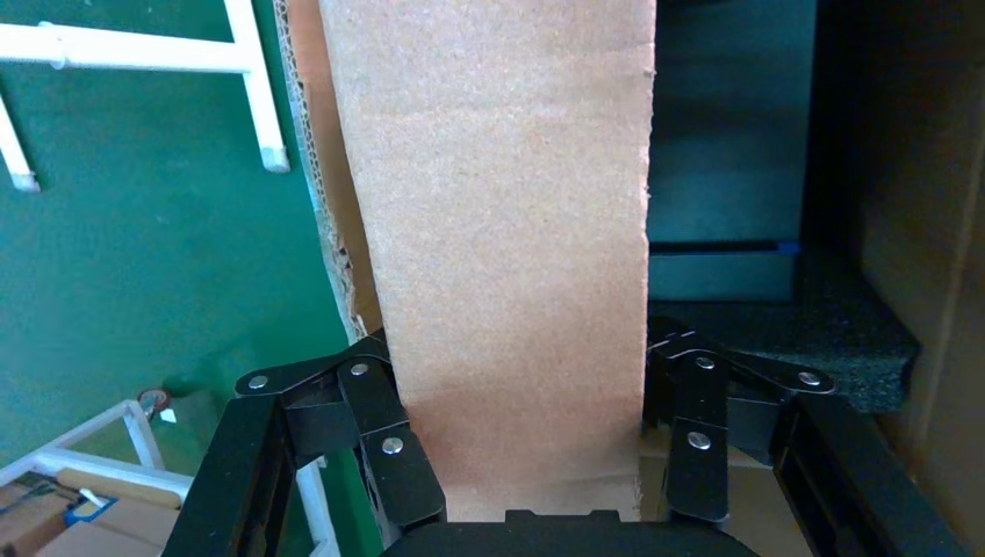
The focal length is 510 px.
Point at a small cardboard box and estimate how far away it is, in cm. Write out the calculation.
Pixel: (511, 232)
Edges: (371, 260), (647, 260)
Apparent span = 647 - 371 = 276 px
Physical span ≈ 5.6 cm
Distance = focal length × physical span / apparent span = 510 × 5.6 / 276 = 10.3 cm
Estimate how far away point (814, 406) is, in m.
0.107
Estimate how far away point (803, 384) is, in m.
0.114
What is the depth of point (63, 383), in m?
1.844
